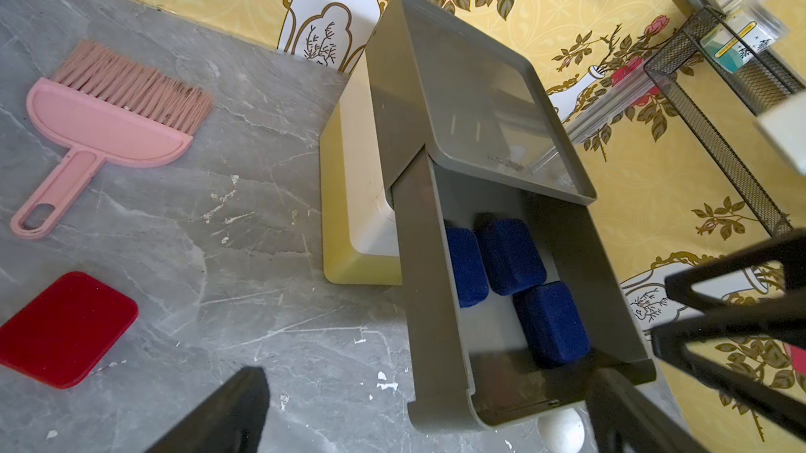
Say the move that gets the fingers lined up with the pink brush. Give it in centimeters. 28.8 cm to the left, then 0.3 cm up
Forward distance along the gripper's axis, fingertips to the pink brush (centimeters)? 26.5 cm
